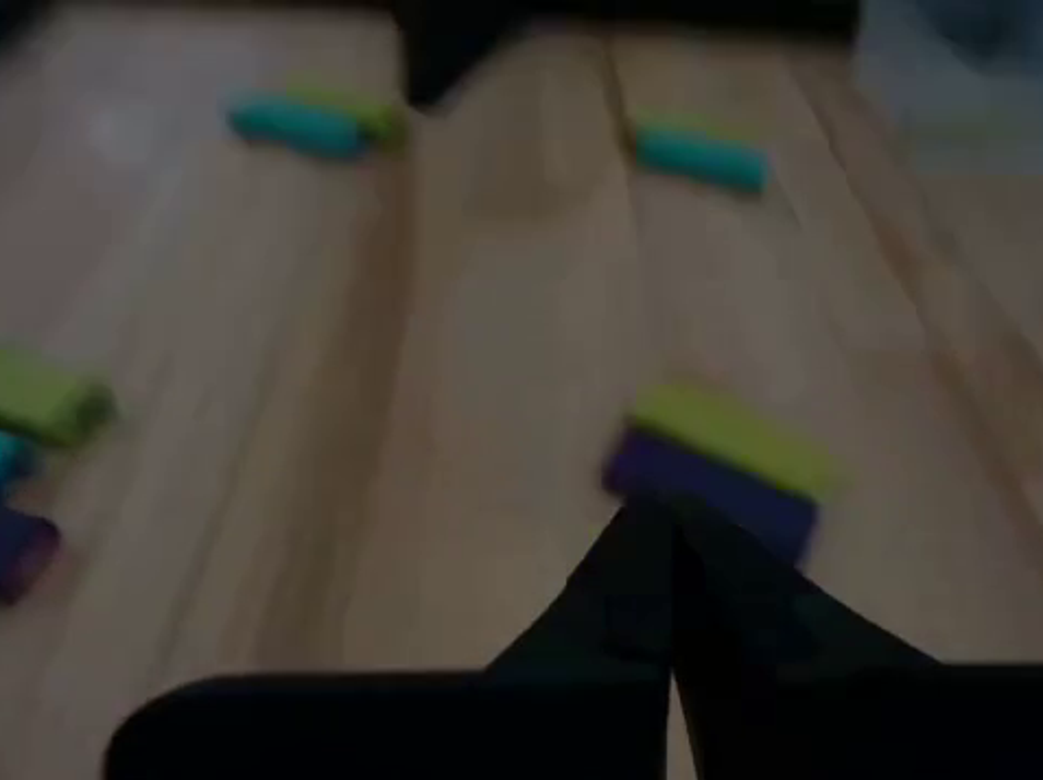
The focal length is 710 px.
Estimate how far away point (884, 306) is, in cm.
35.0
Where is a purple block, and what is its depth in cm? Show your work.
Position in the image: (657, 468)
Endpoints: (613, 455), (811, 532)
Apparent span = √((811 - 613)² + (532 - 455)²) = 212 px
Real span ≈ 7.3 cm
Depth = focal length × real span / apparent span = 710 × 7.3 / 212 = 24.4 cm
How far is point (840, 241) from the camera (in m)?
0.39
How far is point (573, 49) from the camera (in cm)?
51.9
